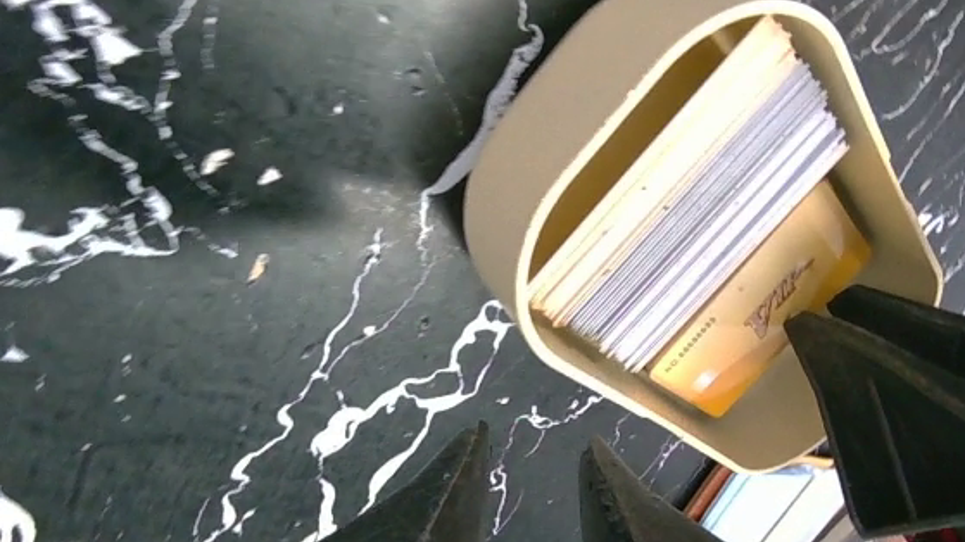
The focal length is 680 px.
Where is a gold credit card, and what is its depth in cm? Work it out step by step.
Position in the image: (815, 252)
Endpoints: (680, 398), (849, 216)
Size in pixels = √((849 - 680)² + (398 - 216)²) = 248 px
True size ≈ 8.6 cm
Distance = focal length × true size / size in pixels = 680 × 8.6 / 248 = 23.6 cm
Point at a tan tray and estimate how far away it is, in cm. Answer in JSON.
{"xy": [646, 47], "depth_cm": 13.8}
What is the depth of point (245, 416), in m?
0.193
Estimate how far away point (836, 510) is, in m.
0.428
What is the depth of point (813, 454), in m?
0.375
